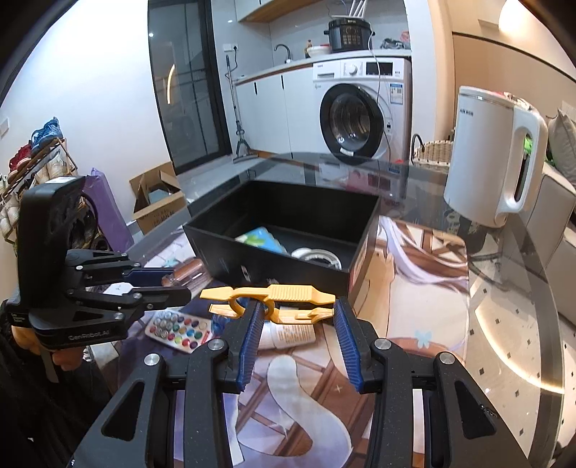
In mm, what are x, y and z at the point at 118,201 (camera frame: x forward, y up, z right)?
(1102, 328, -1220)

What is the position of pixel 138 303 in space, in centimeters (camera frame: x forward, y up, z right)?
(13.0, -4.0, -12.0)

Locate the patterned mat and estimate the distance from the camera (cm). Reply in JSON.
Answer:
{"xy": [414, 288], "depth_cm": 20.9}

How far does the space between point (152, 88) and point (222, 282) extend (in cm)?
151.0

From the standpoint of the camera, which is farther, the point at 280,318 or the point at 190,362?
the point at 280,318

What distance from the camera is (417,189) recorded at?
1.322ft

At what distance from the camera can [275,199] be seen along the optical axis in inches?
11.17

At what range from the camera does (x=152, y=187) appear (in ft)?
3.823

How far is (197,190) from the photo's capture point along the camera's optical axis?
67.26 inches

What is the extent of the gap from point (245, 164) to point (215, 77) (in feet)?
3.434

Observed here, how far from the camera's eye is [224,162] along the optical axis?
2.177 metres

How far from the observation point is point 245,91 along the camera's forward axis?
1.727m

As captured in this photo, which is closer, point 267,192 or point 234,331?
point 234,331

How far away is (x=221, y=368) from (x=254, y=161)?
2.294 meters

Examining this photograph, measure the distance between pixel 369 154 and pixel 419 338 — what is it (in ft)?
3.473

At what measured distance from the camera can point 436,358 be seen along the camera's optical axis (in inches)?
2.62

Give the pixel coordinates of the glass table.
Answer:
(511, 310)

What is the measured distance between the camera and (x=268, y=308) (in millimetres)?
120
